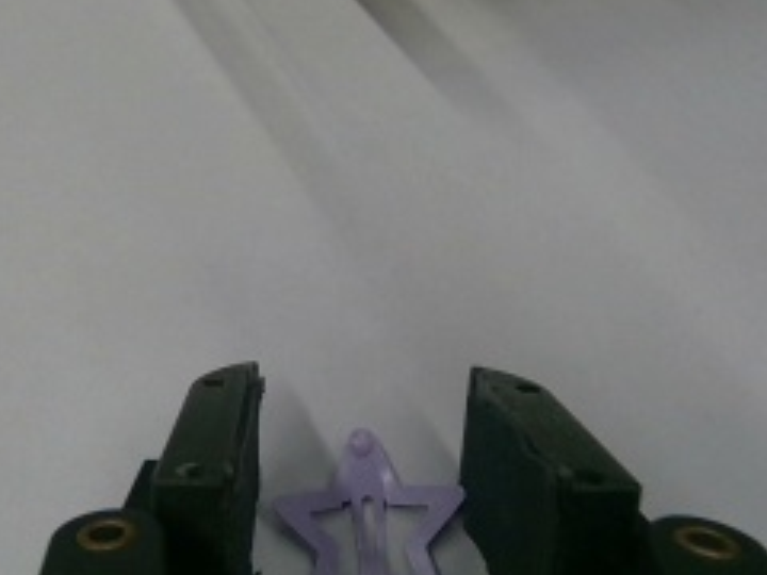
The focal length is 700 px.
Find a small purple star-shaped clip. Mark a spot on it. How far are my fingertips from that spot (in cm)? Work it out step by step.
Where the fingertips would meet: at (348, 410), depth ≈ 11.2 cm
Small purple star-shaped clip: at (365, 490), depth ≈ 10.9 cm
Ahead = object depth − fingertip depth = 10.9 − 11.2 = -0.3 cm
Right of the fingertips ≈ 0.3 cm
Down from the fingertips ≈ 1.2 cm
Total distance = √(ahead² + right² + down²) = √((-0.3)² + 0.3² + 1.2²) = 1.3 cm
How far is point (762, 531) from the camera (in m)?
0.106
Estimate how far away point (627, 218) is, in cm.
13.5
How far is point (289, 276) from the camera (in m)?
0.128
